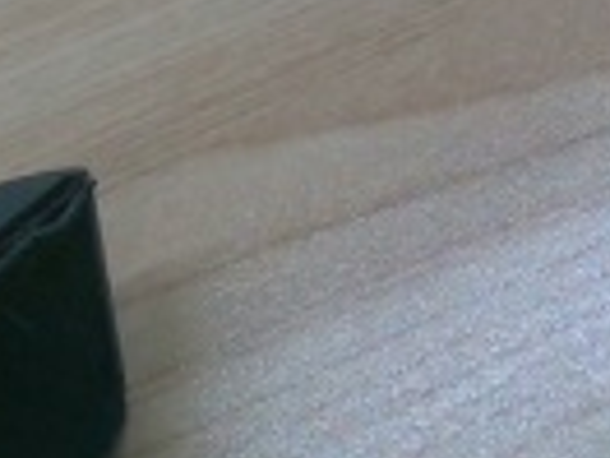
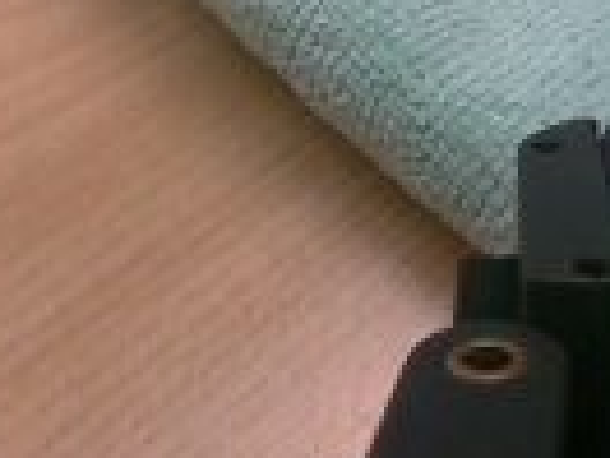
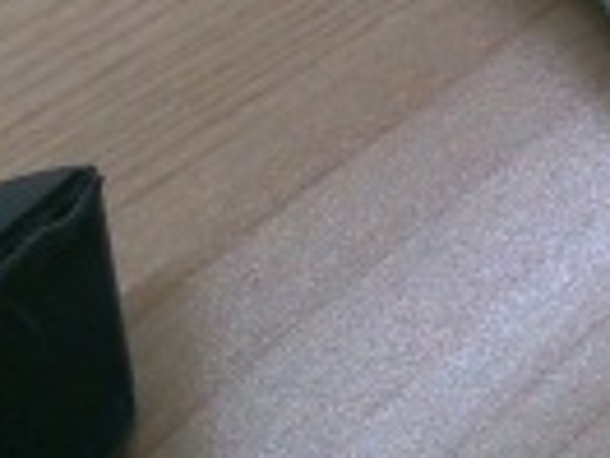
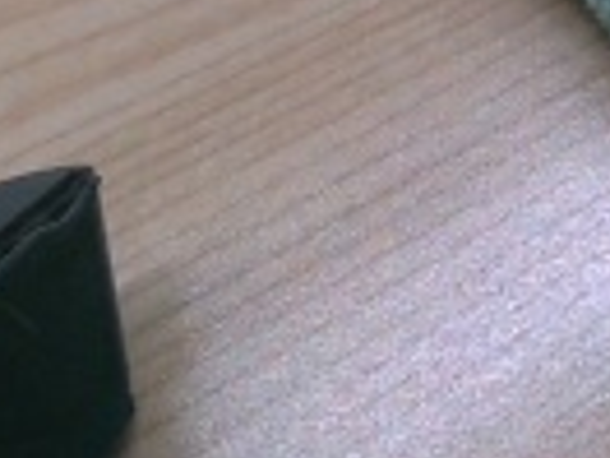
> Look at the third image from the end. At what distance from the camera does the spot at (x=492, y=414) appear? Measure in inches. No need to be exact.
3
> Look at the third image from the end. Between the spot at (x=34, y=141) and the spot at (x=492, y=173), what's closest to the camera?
spot at (x=492, y=173)
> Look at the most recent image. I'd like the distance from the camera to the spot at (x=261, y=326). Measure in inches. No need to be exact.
4
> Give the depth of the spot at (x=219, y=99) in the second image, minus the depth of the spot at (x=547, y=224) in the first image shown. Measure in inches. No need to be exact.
2
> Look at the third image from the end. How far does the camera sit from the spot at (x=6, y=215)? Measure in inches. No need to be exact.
6
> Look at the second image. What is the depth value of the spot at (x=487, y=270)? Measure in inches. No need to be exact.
4
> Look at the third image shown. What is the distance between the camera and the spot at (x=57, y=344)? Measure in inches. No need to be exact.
3
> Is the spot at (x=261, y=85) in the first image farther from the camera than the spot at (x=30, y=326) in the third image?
yes
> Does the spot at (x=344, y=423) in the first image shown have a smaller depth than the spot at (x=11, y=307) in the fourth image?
no
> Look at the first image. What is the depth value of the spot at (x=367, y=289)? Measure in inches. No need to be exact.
4
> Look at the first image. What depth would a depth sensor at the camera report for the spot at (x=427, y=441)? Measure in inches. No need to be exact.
4
